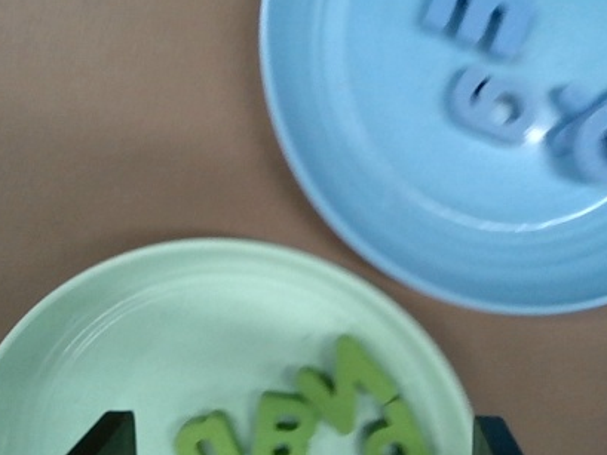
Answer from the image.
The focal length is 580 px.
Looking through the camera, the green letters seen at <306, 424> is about 22.8 cm away.
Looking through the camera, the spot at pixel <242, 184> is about 23.2 cm away.
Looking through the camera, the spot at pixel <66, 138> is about 23.3 cm away.
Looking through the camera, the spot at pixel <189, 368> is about 23.6 cm away.
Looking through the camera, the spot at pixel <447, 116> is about 22.0 cm away.
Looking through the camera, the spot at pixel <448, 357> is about 23.5 cm away.
